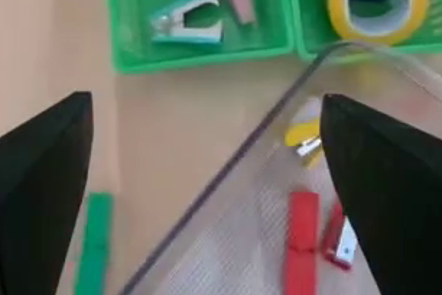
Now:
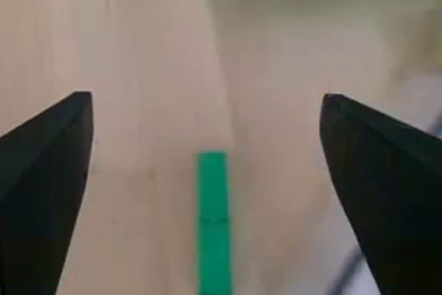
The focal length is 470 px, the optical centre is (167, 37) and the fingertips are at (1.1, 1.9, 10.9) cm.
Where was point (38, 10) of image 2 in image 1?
out of view
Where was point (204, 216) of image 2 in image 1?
[88, 241]
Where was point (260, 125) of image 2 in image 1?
[143, 177]
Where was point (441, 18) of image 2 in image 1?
[292, 111]
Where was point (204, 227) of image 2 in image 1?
[86, 251]
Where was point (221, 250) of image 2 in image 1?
[97, 273]
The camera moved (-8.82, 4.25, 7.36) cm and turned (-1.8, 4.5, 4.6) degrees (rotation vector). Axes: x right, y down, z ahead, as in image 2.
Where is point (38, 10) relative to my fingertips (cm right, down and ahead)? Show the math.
Same point in image 1: out of view, so can't triangulate
Estimated depth ≈ 28.0 cm
Right of the camera = (x - centre x) · depth / focal length = (38 - 167) · 28.0 / 470 = -7.7 cm
Down from the camera = (y - centre y) · depth / focal length = (10 - 37) · 28.0 / 470 = -1.6 cm
From the fingertips = (right, down, depth) - fingertips = (-7.7, -1.6, 28.0) - (1.1, 1.9, 10.9) = (-8.8, -3.5, 17.1) cm
If I closed now, would that point be between the fingertips? no
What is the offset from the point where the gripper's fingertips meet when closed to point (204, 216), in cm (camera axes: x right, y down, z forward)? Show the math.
Same point in image 1: (88, 241)
Lens distortion: small
With the camera's turn undone = (88, 241) rotated by (1.8, -4.5, -4.6) degrees = (67, 234)
Parallax in x = 67 - 204 = -137 px
Pixels from centre = 67 - 167 = -100 px
Depth = (focal length · move right - pixels from centre · move ahead) / parallax = (470 · (-8.82) - (-100) · 7.36) / (-137) = (-4145.4 - (-736)) / (-137) = -3409.4 / (-137) = 24.9 cm
Right of the camera = (x - centre x) · depth / focal length = (204 - 167) · 24.9 / 470 = 2.0 cm
Down from the camera = (y - centre y) · depth / focal length = (216 - 37) · 24.9 / 470 = 9.5 cm
From the fingertips = (right, down, depth) - fingertips = (2.0, 9.5, 24.9) - (1.1, 1.9, 10.9) = (0.9, 7.6, 14.0) cm
If I closed now, would that point be between the fingertips? no
